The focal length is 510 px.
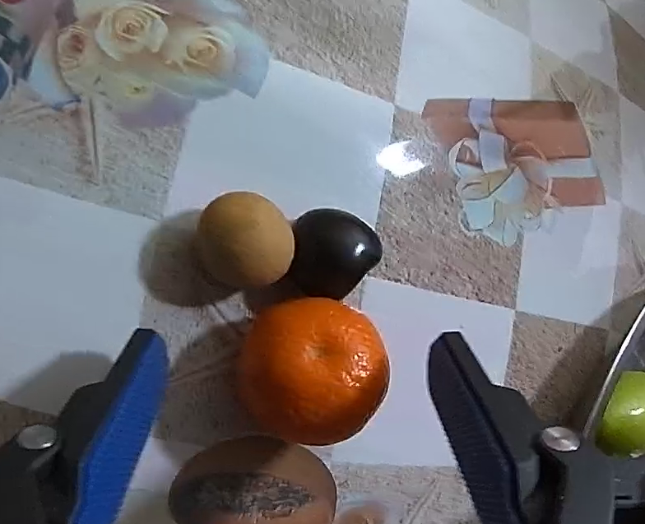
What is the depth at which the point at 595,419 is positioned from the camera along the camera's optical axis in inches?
6.26

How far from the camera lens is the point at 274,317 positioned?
0.408 feet

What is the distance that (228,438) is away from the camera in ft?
0.467

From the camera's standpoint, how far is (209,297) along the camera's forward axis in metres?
0.143

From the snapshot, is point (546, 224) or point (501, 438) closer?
point (501, 438)

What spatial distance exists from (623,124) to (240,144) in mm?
203

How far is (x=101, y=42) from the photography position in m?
0.133

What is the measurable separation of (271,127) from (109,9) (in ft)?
0.216

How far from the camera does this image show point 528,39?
0.665 feet

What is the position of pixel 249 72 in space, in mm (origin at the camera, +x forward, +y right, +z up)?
(151, -23, 60)

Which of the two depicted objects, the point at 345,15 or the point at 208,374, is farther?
the point at 345,15

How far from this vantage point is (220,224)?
12.6 centimetres

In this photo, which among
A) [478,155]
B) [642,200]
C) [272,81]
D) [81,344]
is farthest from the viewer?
[642,200]

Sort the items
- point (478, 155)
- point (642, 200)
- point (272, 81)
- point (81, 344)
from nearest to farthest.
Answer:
point (81, 344), point (272, 81), point (478, 155), point (642, 200)

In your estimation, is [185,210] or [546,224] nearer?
[185,210]

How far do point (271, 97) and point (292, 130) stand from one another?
13mm

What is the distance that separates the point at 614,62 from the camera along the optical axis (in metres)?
0.230

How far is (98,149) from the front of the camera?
0.437ft

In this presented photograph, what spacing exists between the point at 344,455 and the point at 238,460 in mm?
35

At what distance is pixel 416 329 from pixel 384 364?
4.3 centimetres

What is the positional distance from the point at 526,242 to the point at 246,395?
0.128 m

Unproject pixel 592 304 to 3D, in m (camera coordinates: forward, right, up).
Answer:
(0.206, 0.122, -0.022)

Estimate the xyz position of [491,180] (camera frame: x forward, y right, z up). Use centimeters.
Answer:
(18.6, 6.6, 3.0)
